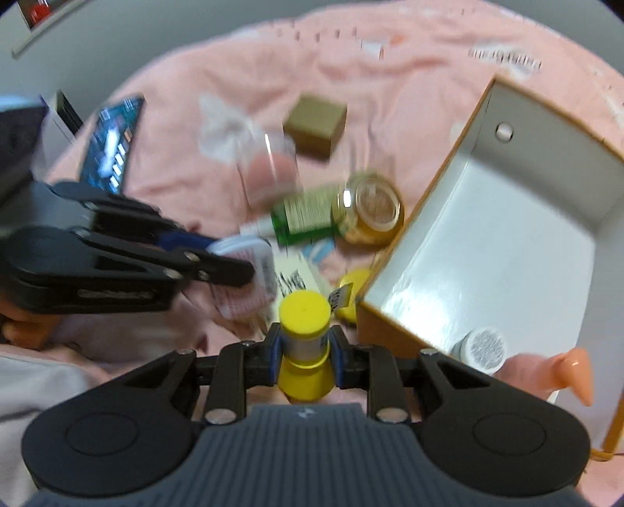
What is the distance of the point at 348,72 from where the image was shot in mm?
382

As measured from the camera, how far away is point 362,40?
45.6 cm

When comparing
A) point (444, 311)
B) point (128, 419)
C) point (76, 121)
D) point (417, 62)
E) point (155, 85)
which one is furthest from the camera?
point (76, 121)

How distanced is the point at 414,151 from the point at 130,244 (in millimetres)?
307

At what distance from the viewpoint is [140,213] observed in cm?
16.4

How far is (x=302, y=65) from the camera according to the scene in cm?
37.3

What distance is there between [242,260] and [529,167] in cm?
35.5

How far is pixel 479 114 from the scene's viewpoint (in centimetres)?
22.4

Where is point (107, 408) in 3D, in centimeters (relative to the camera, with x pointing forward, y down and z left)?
(5.2, 3.3, 4.6)

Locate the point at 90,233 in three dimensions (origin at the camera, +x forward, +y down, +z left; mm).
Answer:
(112, -16, 101)

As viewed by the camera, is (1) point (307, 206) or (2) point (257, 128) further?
(2) point (257, 128)

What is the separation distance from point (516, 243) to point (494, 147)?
5.16 inches

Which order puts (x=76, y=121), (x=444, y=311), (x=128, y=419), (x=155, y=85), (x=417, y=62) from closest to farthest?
(x=128, y=419) → (x=444, y=311) → (x=155, y=85) → (x=417, y=62) → (x=76, y=121)

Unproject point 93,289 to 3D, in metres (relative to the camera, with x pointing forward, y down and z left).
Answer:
(0.092, 0.009, 0.080)

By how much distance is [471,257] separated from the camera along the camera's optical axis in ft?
0.852

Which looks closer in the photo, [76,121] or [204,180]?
[204,180]

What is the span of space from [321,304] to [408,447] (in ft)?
0.260

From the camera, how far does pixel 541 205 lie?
0.863ft

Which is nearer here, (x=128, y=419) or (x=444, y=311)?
(x=128, y=419)

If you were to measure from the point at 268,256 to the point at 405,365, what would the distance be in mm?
126

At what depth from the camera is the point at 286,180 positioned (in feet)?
0.942

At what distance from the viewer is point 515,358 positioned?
0.608 feet

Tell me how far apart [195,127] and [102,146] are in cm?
11.2
